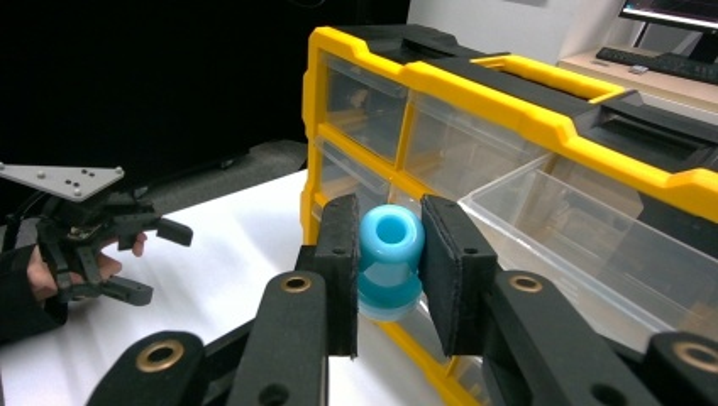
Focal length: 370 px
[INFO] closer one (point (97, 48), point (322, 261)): Point (322, 261).
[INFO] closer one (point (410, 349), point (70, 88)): Point (410, 349).
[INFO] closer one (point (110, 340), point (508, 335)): Point (508, 335).
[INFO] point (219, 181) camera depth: 176 cm.
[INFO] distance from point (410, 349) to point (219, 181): 155 cm.
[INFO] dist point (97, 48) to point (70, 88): 16 cm.
